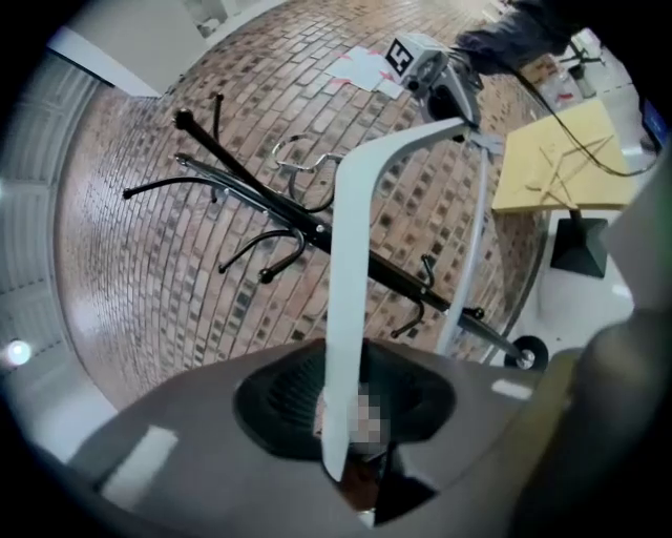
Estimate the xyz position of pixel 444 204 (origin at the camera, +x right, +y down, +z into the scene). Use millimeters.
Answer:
(414, -234, 525)

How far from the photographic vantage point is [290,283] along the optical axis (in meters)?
0.53

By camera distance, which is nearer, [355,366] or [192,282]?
[355,366]

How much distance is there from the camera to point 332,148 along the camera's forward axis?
0.46 meters

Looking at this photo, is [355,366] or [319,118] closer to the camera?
[355,366]

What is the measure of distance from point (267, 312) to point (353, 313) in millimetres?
536

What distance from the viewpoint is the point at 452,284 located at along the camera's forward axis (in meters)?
0.59

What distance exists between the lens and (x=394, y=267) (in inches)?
12.46

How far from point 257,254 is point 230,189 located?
0.930ft

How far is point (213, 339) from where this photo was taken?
53.5 cm

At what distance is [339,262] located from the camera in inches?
3.87

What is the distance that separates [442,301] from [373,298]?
0.26 meters

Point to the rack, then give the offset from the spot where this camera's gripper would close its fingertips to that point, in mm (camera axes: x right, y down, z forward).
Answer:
(316,226), offset (-46, -121, 163)

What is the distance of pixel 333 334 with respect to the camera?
0.10 meters

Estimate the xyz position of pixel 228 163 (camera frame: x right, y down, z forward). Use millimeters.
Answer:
(-130, -120, 146)

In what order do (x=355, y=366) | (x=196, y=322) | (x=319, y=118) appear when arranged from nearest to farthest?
1. (x=355, y=366)
2. (x=319, y=118)
3. (x=196, y=322)

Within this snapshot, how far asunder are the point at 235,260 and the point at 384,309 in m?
0.51

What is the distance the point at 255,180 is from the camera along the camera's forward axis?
195 mm
